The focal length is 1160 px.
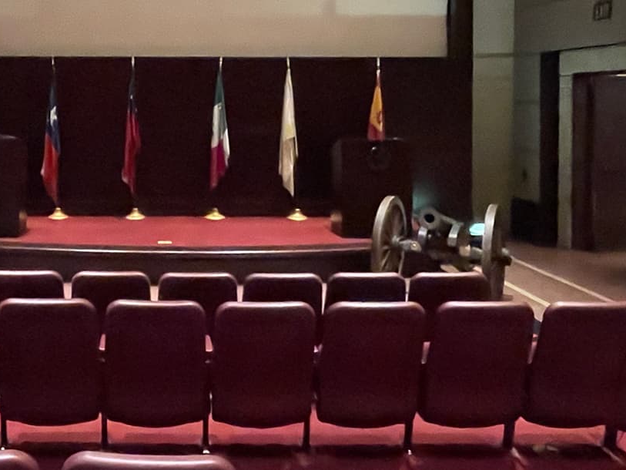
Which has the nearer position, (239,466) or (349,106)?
(239,466)

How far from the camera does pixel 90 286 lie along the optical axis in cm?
502

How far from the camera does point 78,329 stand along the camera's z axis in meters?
4.13

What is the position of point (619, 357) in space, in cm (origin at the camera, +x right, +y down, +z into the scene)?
(112, 45, 444)

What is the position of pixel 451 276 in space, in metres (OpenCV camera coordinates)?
(0.60, 0.18, 5.22)

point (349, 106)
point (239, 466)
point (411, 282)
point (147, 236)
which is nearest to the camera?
point (239, 466)

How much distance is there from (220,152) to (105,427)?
6.49 metres

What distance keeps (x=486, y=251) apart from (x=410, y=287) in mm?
1613

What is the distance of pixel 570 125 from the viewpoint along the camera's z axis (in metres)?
11.2

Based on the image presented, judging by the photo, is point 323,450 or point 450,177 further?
point 450,177

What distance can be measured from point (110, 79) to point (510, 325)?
24.8ft

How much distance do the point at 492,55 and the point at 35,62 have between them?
4.70 metres

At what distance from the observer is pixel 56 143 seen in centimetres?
1030

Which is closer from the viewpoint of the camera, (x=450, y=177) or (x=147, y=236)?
(x=147, y=236)

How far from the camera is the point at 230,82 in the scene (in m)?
11.3

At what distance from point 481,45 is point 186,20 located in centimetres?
310

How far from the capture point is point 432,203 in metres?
11.8

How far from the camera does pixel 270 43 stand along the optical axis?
11502 mm

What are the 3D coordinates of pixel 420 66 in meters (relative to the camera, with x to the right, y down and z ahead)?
(1.03, -1.64, 11.51)

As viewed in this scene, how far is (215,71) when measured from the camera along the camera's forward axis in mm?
11285

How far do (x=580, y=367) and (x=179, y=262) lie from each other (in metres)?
4.97

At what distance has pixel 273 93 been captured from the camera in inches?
447

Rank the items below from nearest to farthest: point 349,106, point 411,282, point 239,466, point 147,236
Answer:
1. point 239,466
2. point 411,282
3. point 147,236
4. point 349,106
